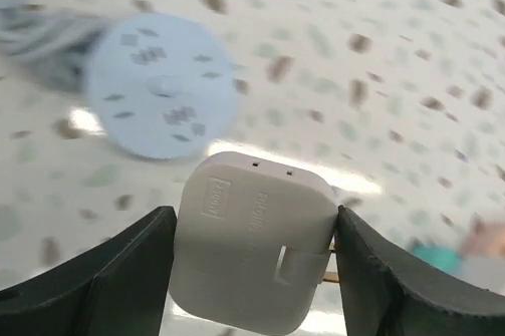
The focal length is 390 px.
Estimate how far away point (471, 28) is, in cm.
38.4
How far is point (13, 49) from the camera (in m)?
0.267
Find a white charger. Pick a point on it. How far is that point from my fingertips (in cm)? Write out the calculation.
Where the fingertips would meet: at (253, 214), depth ≈ 14.8 cm
White charger: at (256, 219), depth ≈ 13.3 cm
Ahead = object depth - fingertip depth = 13.3 - 14.8 = -1.5 cm
Right of the fingertips ≈ 0.2 cm
Down from the fingertips ≈ -0.1 cm
Distance = sqrt(ahead^2 + right^2 + down^2) = sqrt((-1.5)^2 + 0.2^2 + (-0.1)^2) = 1.5 cm
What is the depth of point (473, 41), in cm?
38.3
